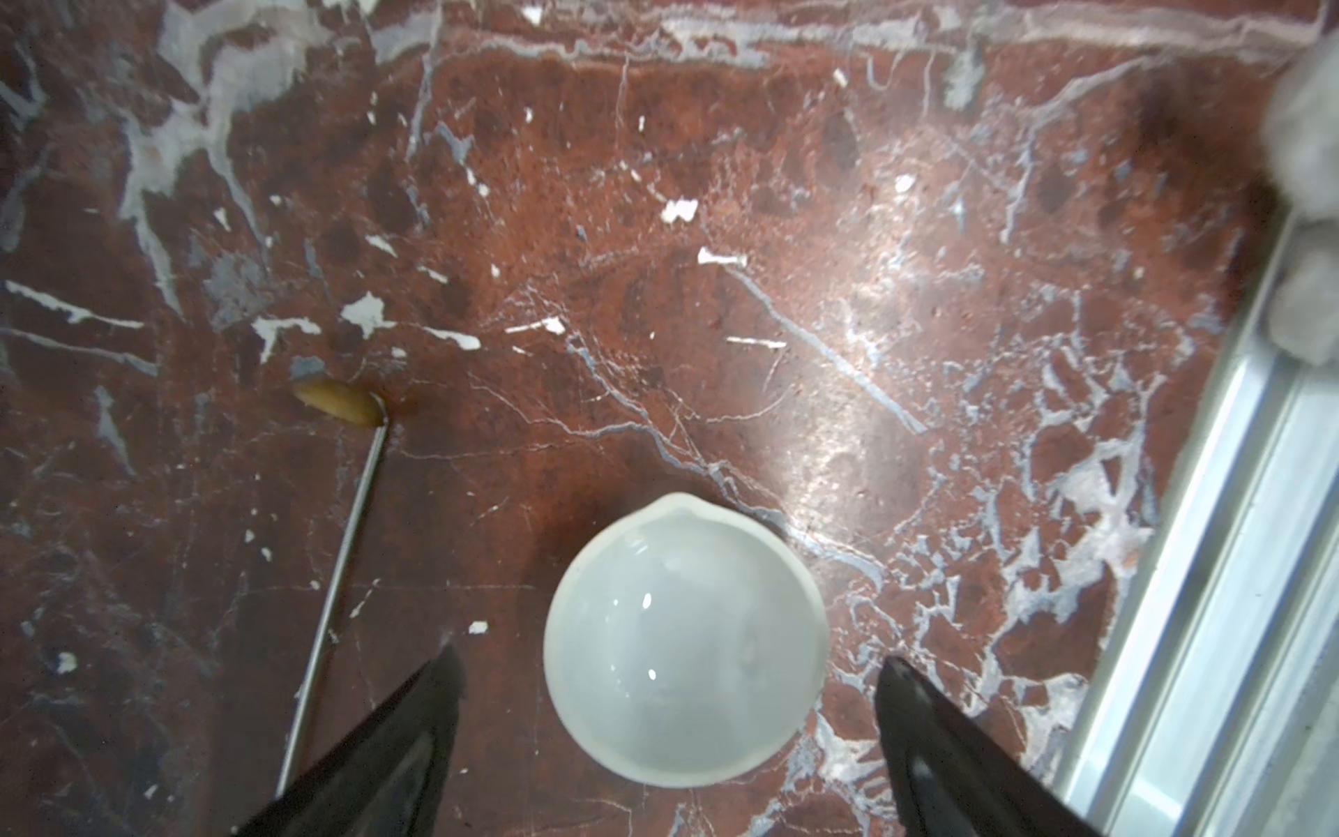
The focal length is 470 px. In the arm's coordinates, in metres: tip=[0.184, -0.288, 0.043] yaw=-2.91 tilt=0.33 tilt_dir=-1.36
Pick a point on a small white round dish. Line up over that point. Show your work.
Small white round dish: pixel (685, 629)
Where the gripper would land: (662, 621)
Offset right in the image ≈ 0.006 m
Offset up in the image ≈ -0.004 m
Image right, in the arm's axes = (cos(yaw), sin(yaw)) = (cos(-2.91), sin(-2.91)) = (-0.973, -0.230)
Image up, in the arm's axes = (-sin(yaw), cos(yaw)) = (0.230, -0.973)
Move = offset right × image right + offset up × image up = 0.006 × (-0.973, -0.230) + (-0.004) × (0.230, -0.973) = (-0.007, 0.003) m
Target = tip + move = (0.184, -0.288) + (-0.007, 0.003) = (0.177, -0.285) m
Length of the move = √((-0.007)² + 0.003²) = 0.008 m
Already lined up (within 0.02 m)? 0.008 < 0.02, so yes
